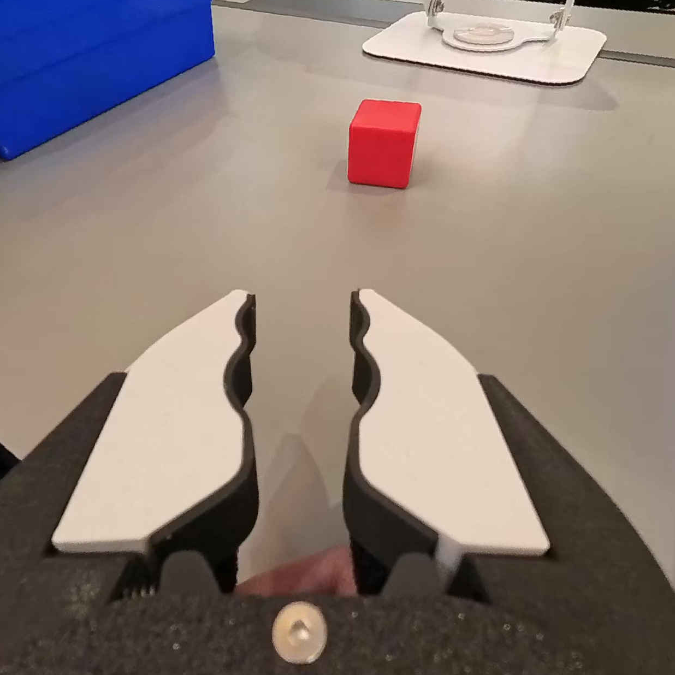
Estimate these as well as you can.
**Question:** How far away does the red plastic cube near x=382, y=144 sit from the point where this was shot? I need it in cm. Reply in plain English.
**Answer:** The red plastic cube near x=382, y=144 lies at roughly 28.1 centimetres from the camera.

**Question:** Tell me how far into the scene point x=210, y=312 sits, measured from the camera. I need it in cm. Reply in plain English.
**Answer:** Looking through the camera, point x=210, y=312 is about 11.1 centimetres away.

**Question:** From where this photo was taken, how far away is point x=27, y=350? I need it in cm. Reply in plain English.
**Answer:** Point x=27, y=350 is at a depth of 21.0 centimetres.

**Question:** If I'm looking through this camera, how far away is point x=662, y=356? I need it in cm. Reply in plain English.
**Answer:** Relative to the camera, point x=662, y=356 sits at a depth of 21.4 centimetres.

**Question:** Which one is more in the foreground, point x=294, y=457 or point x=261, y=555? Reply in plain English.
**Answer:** Out of point x=294, y=457 and point x=261, y=555, closest to the camera is point x=261, y=555.

